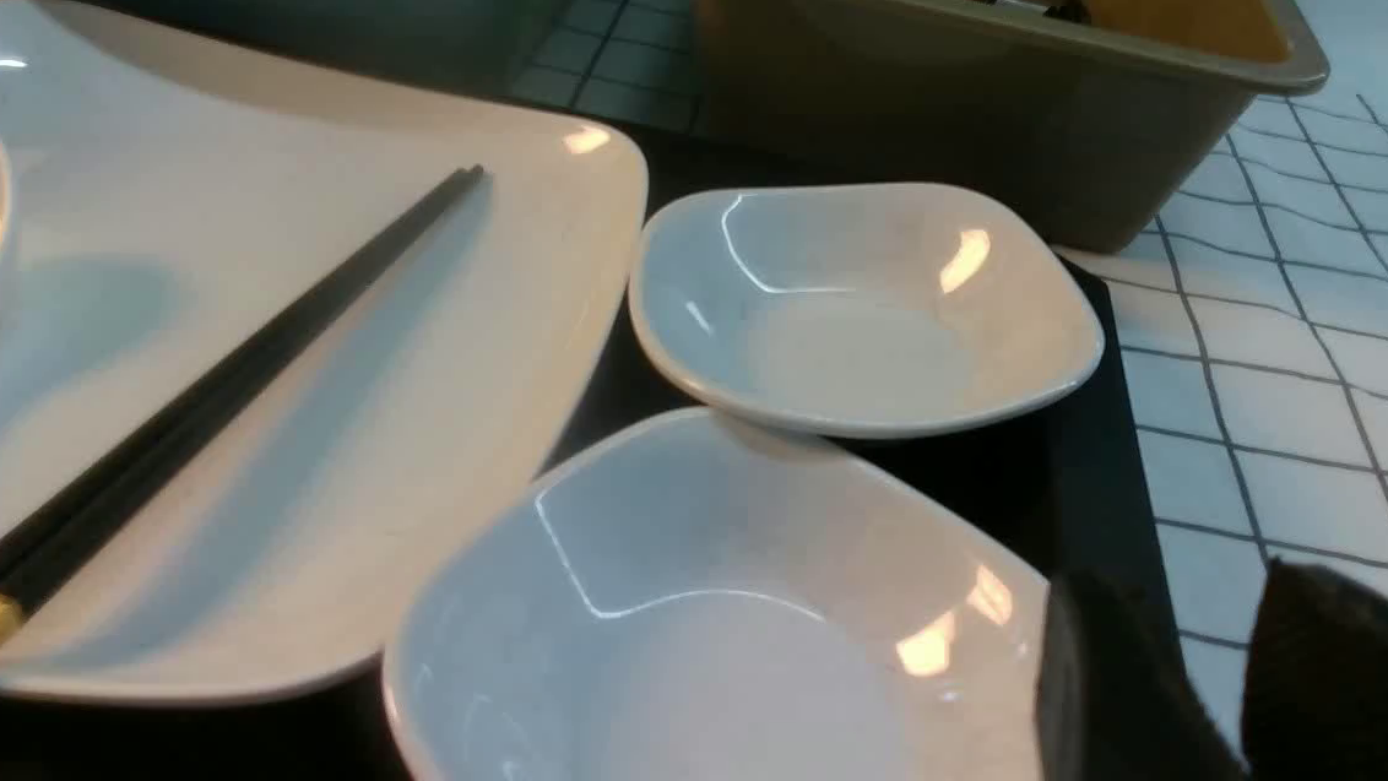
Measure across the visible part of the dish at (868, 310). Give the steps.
True span ≈ 13.6 cm
Opposite edges: (634, 321), (1087, 302)
Apparent span = √((1087 − 634)² + (321 − 302)²) = 453 px
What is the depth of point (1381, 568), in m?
0.334
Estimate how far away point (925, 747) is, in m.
0.254
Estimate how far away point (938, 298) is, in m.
0.378
